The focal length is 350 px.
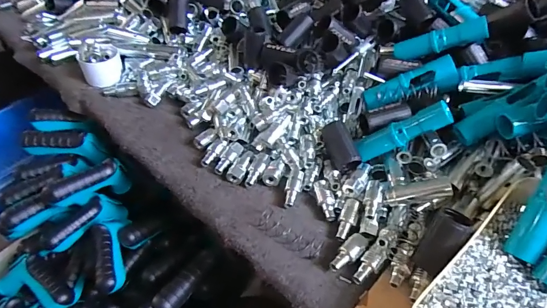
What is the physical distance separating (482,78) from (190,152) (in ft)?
1.344

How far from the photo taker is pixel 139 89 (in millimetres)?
578

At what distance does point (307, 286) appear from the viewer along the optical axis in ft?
1.228

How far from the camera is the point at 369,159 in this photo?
0.480 m

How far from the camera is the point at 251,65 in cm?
57.3

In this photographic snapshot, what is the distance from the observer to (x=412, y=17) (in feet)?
1.903

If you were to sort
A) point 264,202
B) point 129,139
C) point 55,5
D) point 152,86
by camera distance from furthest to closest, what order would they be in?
point 55,5 > point 152,86 > point 129,139 > point 264,202

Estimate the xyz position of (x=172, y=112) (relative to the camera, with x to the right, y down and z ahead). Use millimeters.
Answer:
(-164, -67, 571)

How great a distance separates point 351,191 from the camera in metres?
0.426

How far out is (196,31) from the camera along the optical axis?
0.670 metres

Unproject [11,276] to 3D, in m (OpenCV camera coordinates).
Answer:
(-0.435, 0.204, 0.585)

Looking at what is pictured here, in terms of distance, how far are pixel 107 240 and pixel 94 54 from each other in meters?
0.299

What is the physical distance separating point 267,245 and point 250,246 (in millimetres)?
20

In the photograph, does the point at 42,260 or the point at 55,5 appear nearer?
the point at 42,260

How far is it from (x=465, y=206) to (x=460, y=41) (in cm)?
23.8

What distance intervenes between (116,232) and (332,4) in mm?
513

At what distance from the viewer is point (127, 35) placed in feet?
2.092

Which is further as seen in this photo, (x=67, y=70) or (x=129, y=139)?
(x=67, y=70)

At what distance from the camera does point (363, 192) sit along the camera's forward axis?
1.392ft

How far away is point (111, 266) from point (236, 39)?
1.332ft

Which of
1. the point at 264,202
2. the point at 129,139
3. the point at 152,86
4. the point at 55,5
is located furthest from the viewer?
the point at 55,5

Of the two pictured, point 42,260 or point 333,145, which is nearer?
point 333,145

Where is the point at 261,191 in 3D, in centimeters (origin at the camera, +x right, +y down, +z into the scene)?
(-1.5, 4.9, 45.9)
